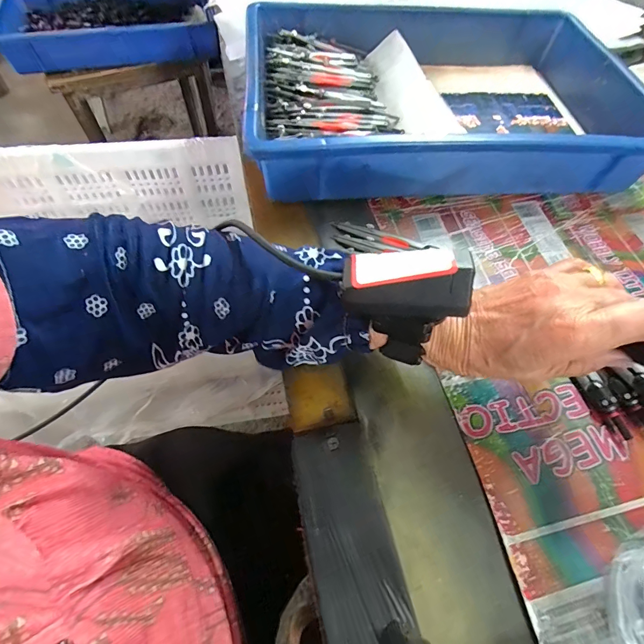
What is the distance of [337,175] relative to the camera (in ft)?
1.131

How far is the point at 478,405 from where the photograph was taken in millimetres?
284

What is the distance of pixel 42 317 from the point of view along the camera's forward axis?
193mm

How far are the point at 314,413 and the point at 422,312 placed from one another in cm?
11.9

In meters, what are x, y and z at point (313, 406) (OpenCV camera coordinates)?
(-0.006, 0.060, 0.278)

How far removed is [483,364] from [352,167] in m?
0.216

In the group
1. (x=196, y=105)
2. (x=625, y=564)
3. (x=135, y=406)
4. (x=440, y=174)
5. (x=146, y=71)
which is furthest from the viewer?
(x=196, y=105)

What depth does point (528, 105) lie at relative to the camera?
0.462 meters

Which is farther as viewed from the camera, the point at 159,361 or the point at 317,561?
the point at 159,361

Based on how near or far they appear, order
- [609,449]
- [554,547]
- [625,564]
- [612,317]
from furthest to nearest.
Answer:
[609,449], [554,547], [625,564], [612,317]

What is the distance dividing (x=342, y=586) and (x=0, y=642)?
6.12 inches

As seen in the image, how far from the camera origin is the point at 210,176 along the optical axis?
0.637 metres

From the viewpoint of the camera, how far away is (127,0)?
77.0 centimetres

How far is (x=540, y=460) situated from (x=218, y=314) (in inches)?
9.59

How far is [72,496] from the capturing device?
0.241 metres

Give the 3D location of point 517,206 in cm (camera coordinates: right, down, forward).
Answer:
(20.8, -12.4, 38.2)

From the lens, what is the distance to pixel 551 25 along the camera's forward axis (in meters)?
0.459

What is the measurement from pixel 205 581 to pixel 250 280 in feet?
0.765

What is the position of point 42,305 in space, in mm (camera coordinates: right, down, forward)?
(-138, -9, 191)

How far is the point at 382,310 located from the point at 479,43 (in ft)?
1.691

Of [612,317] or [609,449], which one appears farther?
[609,449]

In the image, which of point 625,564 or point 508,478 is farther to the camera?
point 508,478

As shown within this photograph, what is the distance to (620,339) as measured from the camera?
0.614 ft
